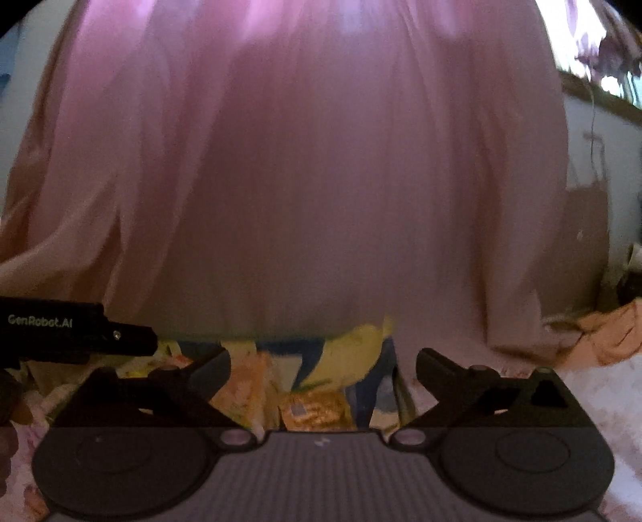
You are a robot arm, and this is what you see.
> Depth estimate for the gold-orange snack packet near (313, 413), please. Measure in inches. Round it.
9 in.
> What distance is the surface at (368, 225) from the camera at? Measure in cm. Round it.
42 cm.
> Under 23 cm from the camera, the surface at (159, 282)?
No.
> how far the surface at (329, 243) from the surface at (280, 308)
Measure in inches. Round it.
5 in.
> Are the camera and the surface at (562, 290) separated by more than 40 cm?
Yes.
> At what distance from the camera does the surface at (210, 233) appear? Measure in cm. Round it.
44 cm.
